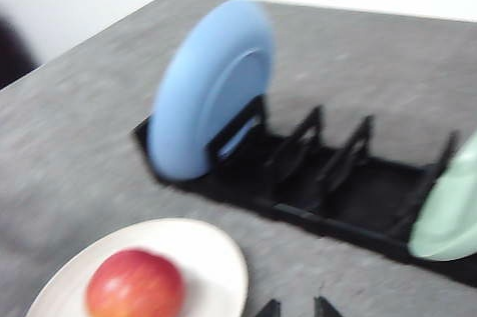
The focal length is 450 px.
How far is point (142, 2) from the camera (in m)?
1.142
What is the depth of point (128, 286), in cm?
36.4
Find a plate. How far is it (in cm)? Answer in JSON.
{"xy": [212, 256], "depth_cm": 44.4}
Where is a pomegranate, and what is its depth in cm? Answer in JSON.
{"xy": [136, 296], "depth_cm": 36.3}
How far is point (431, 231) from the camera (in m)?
0.396
